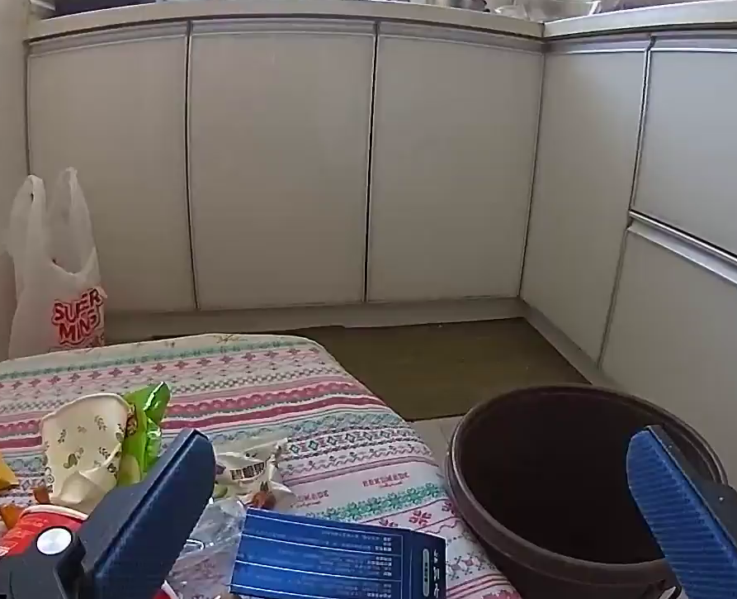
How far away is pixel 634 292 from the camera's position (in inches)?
32.17

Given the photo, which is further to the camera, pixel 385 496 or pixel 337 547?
pixel 385 496

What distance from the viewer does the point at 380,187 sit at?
1.12 m

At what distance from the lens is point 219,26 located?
928 millimetres

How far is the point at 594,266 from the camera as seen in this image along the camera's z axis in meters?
0.94

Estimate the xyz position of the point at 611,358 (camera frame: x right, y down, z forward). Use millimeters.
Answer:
(464, 116, 897)

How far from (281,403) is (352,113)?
0.73 metres

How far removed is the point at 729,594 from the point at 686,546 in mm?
18

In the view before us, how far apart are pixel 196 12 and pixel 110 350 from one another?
0.71 metres

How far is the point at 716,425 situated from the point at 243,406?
65.5cm

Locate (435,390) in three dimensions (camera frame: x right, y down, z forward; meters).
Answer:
(0.134, 0.185, 1.024)

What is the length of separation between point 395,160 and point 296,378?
67.7 centimetres

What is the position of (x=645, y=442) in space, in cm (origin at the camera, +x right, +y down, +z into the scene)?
(6.0, 3.2, 9.7)

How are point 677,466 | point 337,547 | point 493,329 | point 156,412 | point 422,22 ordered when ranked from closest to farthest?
point 677,466 < point 337,547 < point 156,412 < point 422,22 < point 493,329

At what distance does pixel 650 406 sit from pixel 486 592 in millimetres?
279

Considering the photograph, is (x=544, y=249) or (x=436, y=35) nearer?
(x=436, y=35)

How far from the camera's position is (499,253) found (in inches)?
48.73

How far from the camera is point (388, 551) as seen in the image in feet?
0.95

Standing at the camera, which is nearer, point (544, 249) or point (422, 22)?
point (422, 22)

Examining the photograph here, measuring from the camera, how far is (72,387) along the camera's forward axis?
530 mm

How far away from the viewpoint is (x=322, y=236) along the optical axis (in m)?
1.15

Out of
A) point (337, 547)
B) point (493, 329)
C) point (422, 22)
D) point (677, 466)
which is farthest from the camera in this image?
point (493, 329)

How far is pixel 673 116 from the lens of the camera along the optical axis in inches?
26.52
